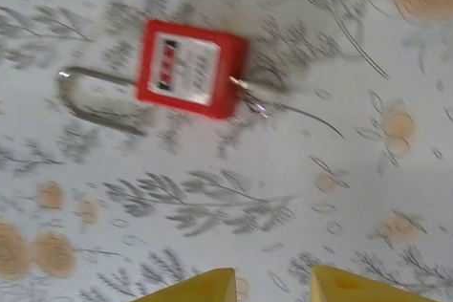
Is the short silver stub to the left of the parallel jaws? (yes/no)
Yes

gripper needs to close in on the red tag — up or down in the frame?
Up

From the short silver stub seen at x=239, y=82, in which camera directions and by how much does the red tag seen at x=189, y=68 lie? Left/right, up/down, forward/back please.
Left: 0.9 inches; up: 0.2 inches; back: 0.3 inches

